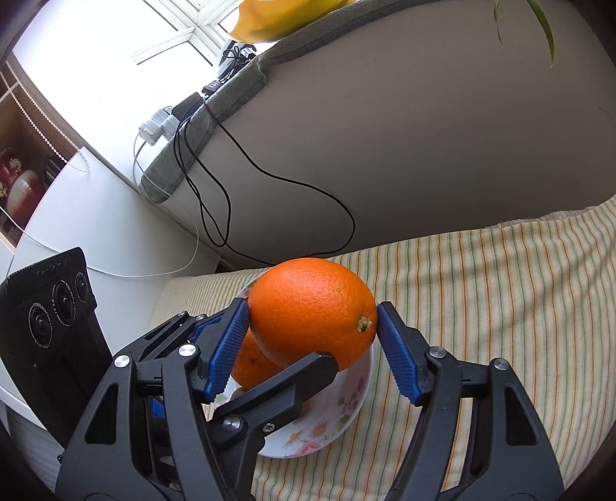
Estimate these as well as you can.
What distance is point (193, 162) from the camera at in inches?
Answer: 13.8 inches.
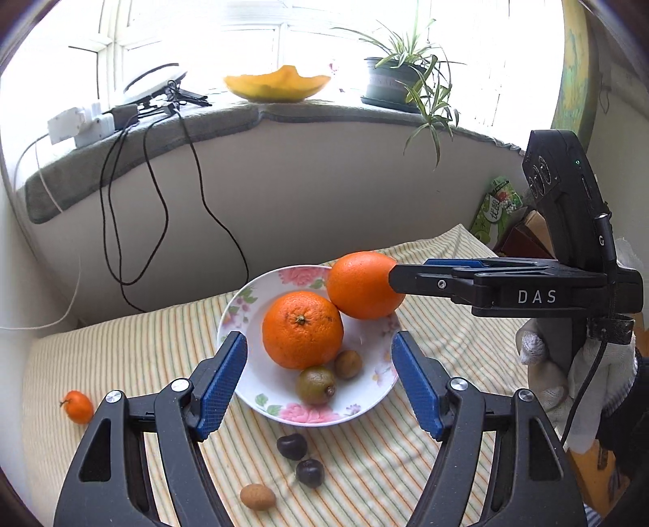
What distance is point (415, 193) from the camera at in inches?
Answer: 21.4 inches.
